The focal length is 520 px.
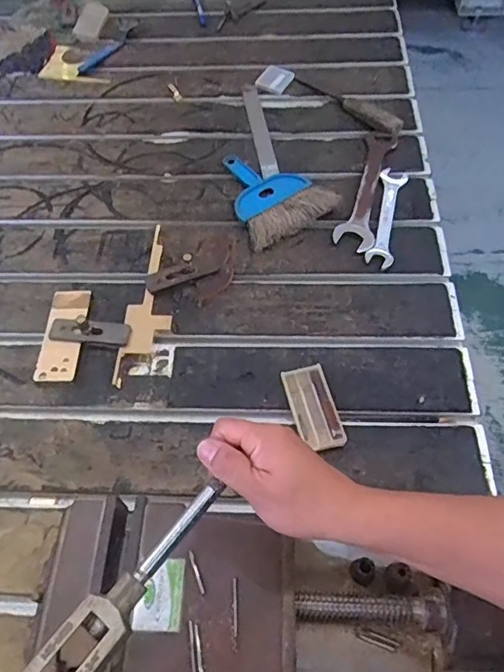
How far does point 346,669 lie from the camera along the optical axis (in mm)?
405

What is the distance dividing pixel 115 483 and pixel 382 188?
55.1 cm

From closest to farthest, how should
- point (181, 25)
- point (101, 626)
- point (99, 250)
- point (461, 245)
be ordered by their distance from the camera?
1. point (101, 626)
2. point (99, 250)
3. point (181, 25)
4. point (461, 245)

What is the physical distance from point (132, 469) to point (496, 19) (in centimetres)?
242.5

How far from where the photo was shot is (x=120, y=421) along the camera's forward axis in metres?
0.593

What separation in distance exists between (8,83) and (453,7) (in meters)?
1.848

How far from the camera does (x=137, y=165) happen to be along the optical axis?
817 millimetres

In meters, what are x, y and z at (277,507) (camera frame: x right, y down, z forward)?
(0.017, 0.113, 0.344)

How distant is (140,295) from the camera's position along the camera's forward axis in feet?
2.237

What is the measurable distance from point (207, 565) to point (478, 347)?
125.8 cm

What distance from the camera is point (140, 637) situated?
384 millimetres

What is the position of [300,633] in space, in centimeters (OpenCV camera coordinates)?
(3.9, 23.9, 41.7)

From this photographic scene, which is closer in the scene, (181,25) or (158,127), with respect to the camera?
(158,127)

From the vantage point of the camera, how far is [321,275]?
693 mm

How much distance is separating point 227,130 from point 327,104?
0.565 ft

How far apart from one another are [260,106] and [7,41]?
519mm

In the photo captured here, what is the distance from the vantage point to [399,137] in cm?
80.8

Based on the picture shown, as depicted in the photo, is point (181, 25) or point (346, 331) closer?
point (346, 331)

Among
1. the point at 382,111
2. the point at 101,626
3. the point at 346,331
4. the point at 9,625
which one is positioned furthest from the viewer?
the point at 382,111

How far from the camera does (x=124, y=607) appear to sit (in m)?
0.321

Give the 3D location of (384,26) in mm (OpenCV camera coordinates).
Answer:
(255, -598, 1003)

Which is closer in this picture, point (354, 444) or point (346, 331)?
point (354, 444)

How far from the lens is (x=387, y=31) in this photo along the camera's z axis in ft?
3.217
